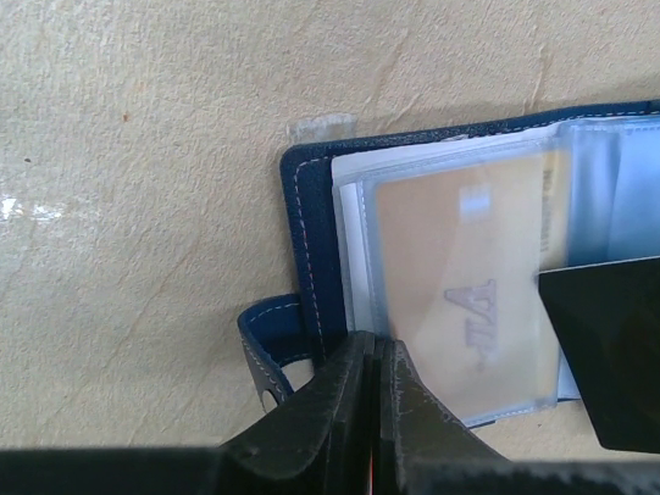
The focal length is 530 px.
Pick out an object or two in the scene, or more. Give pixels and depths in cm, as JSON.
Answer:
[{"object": "gold card", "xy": [464, 295], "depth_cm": 15.1}, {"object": "black card", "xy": [653, 349], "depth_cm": 14.2}]

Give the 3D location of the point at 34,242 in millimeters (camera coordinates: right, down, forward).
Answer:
(-66, -1, 128)

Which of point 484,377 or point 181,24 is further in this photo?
point 484,377

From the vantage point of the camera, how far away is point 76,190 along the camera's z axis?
0.410 feet

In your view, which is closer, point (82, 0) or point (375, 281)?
point (82, 0)

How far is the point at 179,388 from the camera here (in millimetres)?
150

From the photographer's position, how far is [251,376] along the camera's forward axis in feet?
0.496

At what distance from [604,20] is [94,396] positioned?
0.547ft

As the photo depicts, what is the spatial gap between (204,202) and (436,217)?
2.32 inches

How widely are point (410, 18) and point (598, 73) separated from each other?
56 mm

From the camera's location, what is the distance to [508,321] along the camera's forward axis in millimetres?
157

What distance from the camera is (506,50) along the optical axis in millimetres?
129

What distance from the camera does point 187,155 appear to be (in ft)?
0.413

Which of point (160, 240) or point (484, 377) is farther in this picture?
point (484, 377)

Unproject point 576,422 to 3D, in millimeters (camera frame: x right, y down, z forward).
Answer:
(95, 68, 190)

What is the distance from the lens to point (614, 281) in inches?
5.46

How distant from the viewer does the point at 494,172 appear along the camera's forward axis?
0.137 meters
